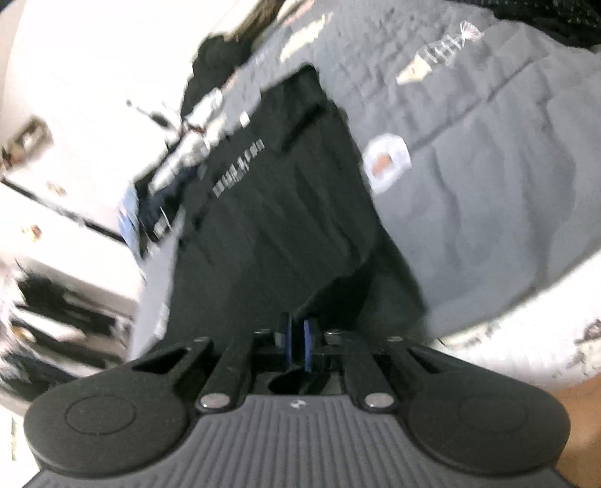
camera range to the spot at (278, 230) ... 32.8cm
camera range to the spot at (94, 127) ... 179.6cm
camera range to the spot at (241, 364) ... 7.3cm
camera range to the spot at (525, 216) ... 13.5cm
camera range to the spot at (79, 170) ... 193.3cm
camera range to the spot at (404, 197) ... 22.1cm
